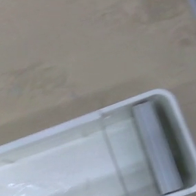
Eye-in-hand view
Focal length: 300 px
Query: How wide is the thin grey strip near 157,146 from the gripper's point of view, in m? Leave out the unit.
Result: 0.021
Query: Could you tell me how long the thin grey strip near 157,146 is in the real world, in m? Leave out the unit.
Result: 0.085
